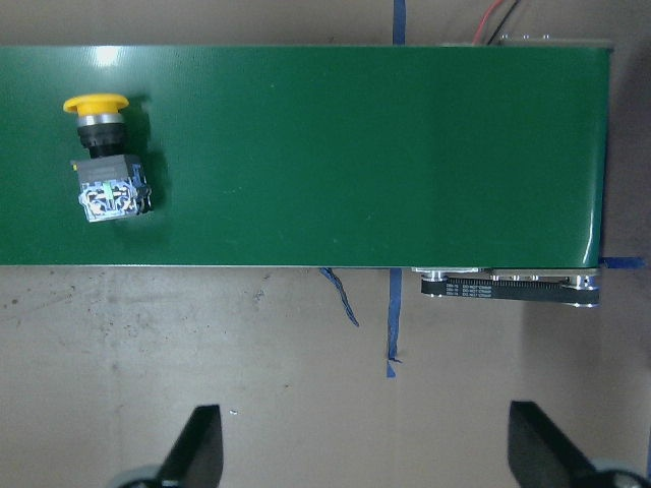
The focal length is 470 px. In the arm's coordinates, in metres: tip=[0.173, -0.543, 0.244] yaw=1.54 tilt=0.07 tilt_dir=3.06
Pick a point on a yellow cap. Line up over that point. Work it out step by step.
Yellow cap: at (94, 104)
Going straight down, the gripper lands at: (341, 298)
Gap right in the picture ≈ -0.161 m
Gap up in the picture ≈ 0.145 m
Picture right, in the arm's axes = (cos(yaw), sin(yaw)) = (cos(1.54), sin(1.54)) = (0.031, 1.000)
Picture up, in the arm's axes = (-sin(yaw), cos(yaw)) = (-1.000, 0.031)
Move = gap right * picture right + gap up * picture up = -0.161 * (0.031, 1.000) + 0.145 * (-1.000, 0.031) = (-0.150, -0.157) m
Target = tip + move = (0.173, -0.543) + (-0.150, -0.157) = (0.023, -0.700) m
Length of the move = sqrt((-0.150)^2 + (-0.157)^2) = 0.217 m
Already lined up (within 0.02 m)? 0.217 >= 0.02, so no
